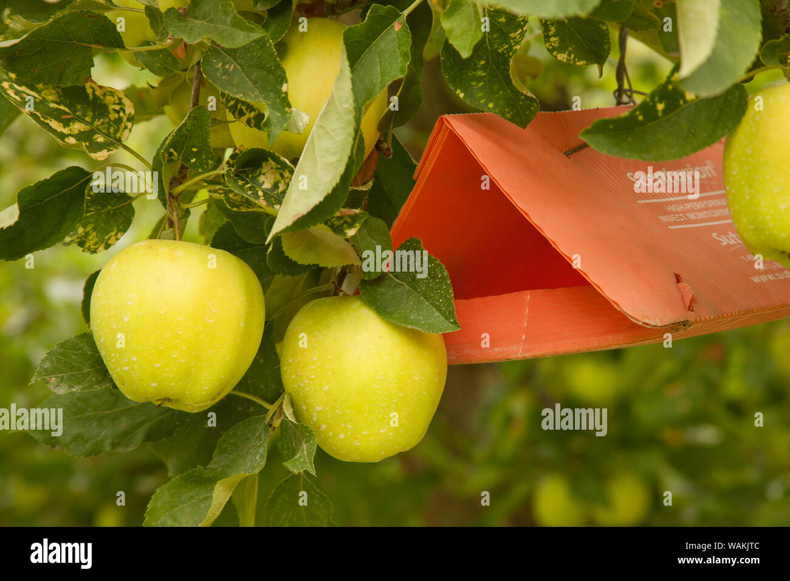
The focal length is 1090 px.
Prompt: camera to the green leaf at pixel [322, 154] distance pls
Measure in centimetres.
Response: 46.1 centimetres

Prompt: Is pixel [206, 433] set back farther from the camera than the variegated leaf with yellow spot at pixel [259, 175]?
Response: yes

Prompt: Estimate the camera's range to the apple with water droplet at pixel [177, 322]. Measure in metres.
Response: 0.500 metres

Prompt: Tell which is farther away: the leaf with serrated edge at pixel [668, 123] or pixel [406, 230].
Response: pixel [406, 230]

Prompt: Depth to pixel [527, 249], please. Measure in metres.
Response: 0.630 metres

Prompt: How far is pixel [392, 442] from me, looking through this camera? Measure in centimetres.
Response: 55.1 centimetres

